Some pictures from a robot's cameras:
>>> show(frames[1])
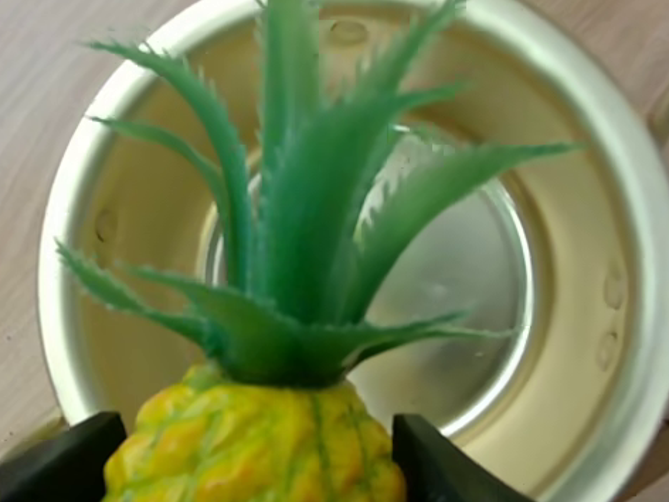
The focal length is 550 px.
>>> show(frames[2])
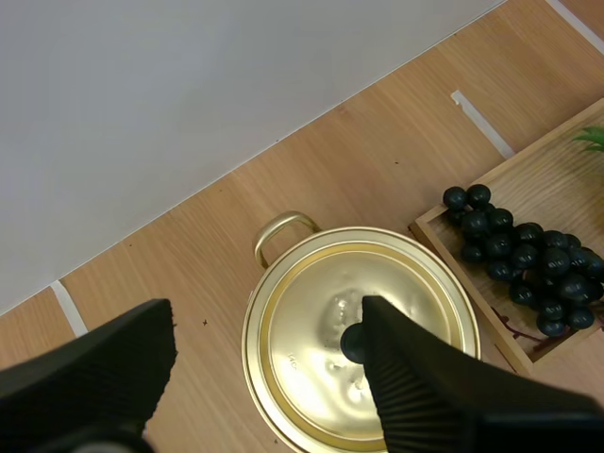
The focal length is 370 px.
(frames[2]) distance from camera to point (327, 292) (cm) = 27.8
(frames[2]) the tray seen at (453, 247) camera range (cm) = 34.4
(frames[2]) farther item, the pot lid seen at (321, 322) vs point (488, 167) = point (488, 167)
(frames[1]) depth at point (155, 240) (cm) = 18.7
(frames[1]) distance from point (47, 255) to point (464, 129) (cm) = 13.5
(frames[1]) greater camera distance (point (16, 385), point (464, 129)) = point (16, 385)
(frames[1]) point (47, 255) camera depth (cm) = 15.7
